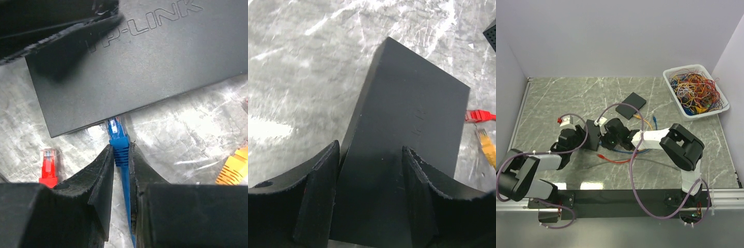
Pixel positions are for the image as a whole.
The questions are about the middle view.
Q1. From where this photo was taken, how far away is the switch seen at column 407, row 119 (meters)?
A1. About 0.16 m.

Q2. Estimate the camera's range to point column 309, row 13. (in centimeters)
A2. About 17 cm.

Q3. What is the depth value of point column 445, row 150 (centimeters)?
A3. About 17 cm.

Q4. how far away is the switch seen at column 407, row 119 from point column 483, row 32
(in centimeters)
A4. About 19 cm.

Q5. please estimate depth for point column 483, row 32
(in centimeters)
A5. About 26 cm.

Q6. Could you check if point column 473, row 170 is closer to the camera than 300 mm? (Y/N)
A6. Y.

